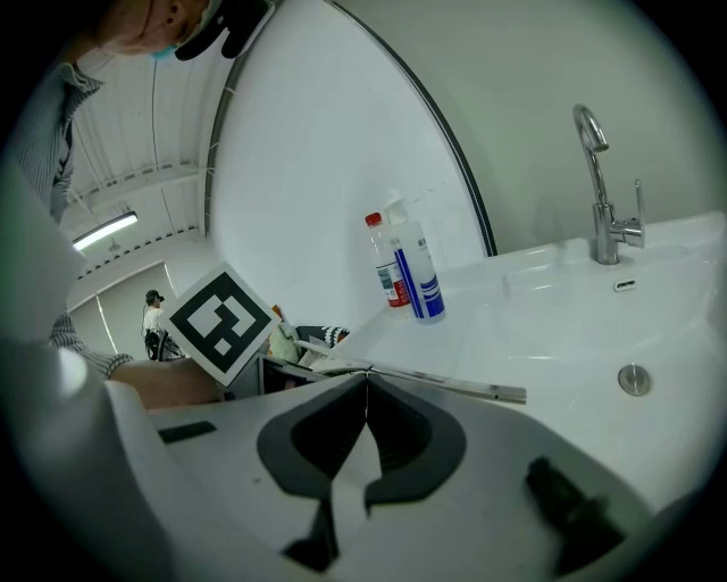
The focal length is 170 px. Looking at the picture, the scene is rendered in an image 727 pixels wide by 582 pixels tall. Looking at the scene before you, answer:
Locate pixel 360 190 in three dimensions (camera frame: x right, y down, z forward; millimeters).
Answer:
(-19, -318, 500)

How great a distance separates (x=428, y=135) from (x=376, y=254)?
1.083 ft

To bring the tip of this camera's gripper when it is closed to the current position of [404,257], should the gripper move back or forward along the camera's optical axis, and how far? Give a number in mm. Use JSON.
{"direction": "forward", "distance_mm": 174}

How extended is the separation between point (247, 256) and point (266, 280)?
16.25 inches

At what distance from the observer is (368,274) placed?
617 mm

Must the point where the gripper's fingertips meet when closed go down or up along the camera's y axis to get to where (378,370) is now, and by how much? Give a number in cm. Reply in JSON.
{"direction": "down", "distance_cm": 3.5}

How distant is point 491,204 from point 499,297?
34.5cm

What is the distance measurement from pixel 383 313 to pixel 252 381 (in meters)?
0.334

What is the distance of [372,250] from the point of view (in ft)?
1.152

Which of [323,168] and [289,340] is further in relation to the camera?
[289,340]

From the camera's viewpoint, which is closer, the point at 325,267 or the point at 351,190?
the point at 351,190

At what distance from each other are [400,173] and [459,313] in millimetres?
382

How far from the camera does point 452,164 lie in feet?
1.053

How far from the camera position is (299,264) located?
884mm

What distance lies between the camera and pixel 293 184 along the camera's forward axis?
68.2 centimetres

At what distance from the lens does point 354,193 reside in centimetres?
51.7

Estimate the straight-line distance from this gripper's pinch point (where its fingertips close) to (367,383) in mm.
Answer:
13

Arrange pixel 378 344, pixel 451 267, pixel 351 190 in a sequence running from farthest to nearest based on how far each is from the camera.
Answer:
pixel 351 190 → pixel 451 267 → pixel 378 344

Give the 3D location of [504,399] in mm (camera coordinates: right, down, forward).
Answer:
(98, 77, 89)

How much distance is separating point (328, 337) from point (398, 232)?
2.317 ft

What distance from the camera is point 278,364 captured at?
0.122m

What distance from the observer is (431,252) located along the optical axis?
44.0 cm

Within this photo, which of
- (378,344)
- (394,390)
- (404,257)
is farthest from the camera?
(378,344)

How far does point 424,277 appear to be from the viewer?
28.2 centimetres

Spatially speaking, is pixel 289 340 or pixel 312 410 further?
pixel 289 340

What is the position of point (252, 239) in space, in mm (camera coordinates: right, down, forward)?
(-909, -407, 1193)

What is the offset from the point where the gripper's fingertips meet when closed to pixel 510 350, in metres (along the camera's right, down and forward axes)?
(0.203, 0.029, 0.080)
